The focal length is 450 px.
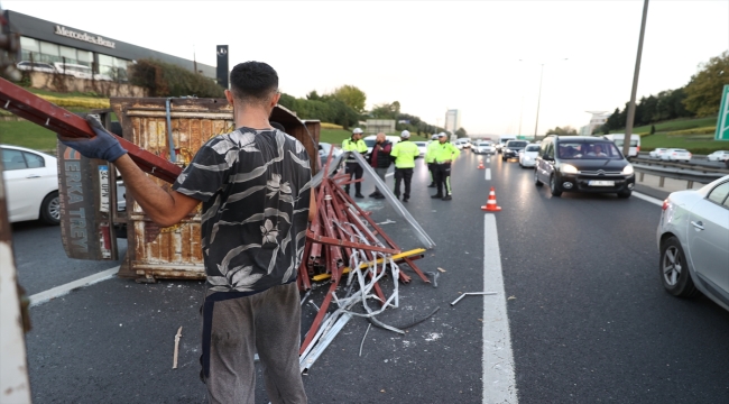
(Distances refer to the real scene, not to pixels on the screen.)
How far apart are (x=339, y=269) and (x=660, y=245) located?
3656 millimetres

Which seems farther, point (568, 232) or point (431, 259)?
point (568, 232)

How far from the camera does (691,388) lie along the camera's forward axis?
3039 millimetres

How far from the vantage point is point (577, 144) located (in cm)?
1316

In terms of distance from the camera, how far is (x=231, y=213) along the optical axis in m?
1.85

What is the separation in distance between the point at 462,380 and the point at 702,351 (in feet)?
6.60

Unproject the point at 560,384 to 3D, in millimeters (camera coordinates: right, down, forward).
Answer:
(1352, 1259, 3113)

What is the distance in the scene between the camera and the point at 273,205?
1931 mm

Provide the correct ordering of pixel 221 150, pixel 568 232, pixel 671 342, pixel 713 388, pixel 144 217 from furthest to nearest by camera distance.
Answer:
pixel 568 232, pixel 144 217, pixel 671 342, pixel 713 388, pixel 221 150

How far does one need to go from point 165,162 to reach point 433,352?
2.59m

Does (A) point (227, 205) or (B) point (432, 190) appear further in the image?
(B) point (432, 190)

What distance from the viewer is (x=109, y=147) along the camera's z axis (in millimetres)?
1577

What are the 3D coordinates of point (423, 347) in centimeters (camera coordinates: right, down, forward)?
(48, 118, 365)

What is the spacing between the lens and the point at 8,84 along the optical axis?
1.28 m

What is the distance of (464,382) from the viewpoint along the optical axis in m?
3.14

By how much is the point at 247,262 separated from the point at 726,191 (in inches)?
173

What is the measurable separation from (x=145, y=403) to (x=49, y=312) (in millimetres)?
2047

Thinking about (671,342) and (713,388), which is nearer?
(713,388)

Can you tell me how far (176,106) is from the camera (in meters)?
4.64

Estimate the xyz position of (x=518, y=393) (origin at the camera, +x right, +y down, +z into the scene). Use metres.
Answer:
(1.03, 1.28, 3.01)

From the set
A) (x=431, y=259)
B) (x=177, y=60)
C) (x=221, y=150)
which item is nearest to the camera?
(x=221, y=150)

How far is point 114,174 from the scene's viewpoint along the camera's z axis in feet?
16.2

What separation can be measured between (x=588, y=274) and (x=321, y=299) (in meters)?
3.31
